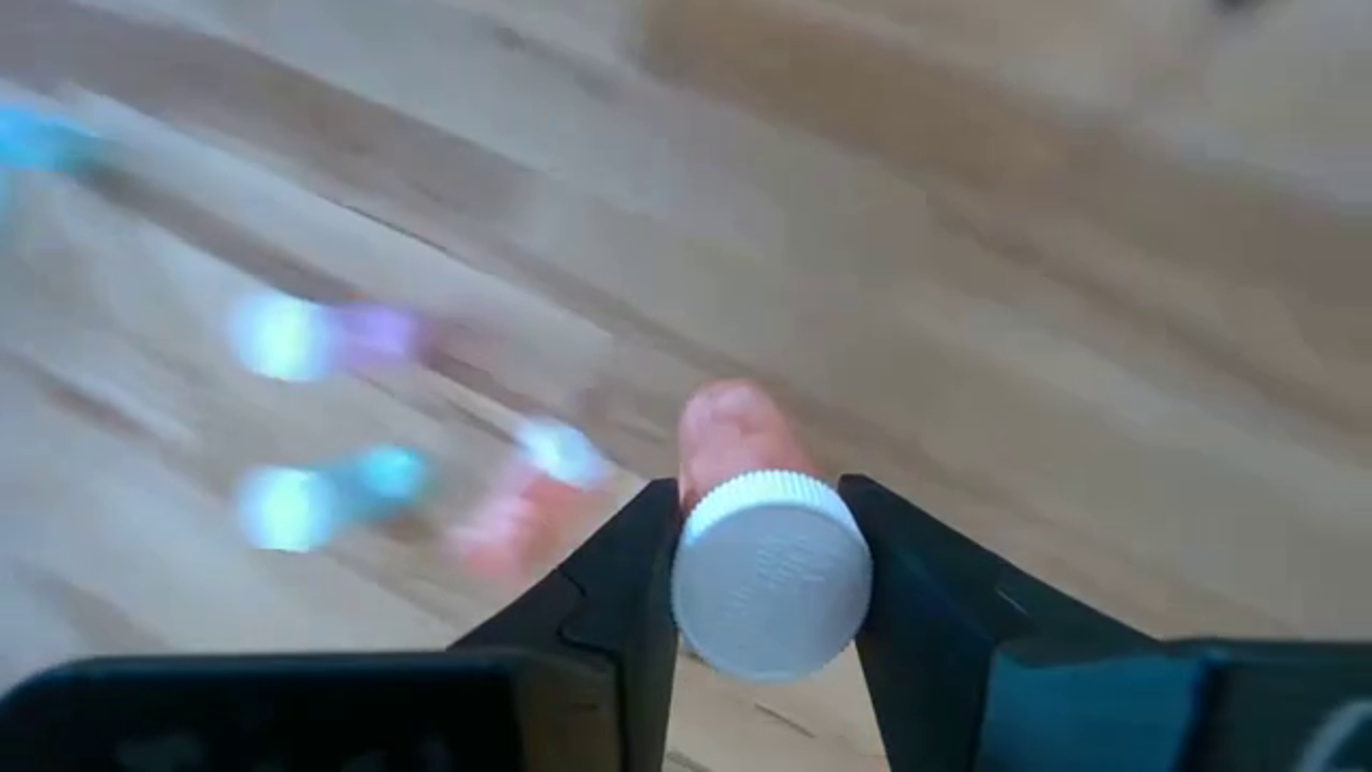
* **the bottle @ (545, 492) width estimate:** 3.5 centimetres.
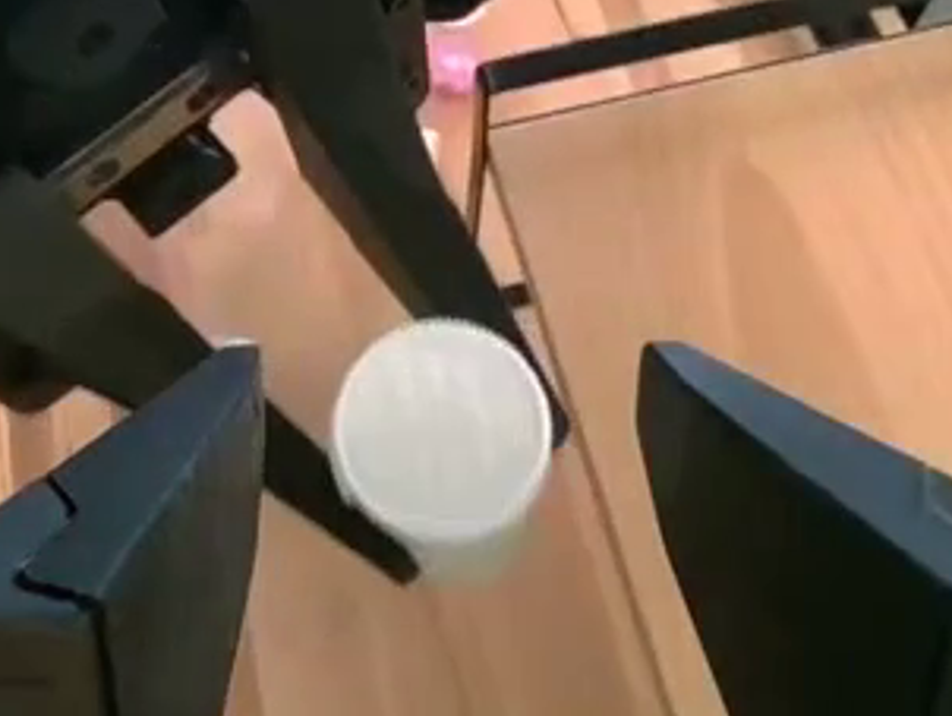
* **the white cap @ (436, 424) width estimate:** 2.6 centimetres.
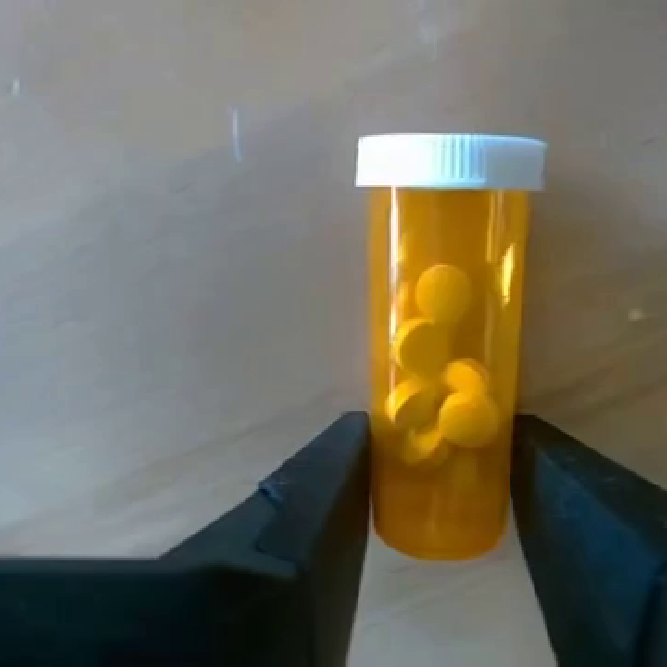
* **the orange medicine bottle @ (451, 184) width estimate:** 2.3 centimetres.
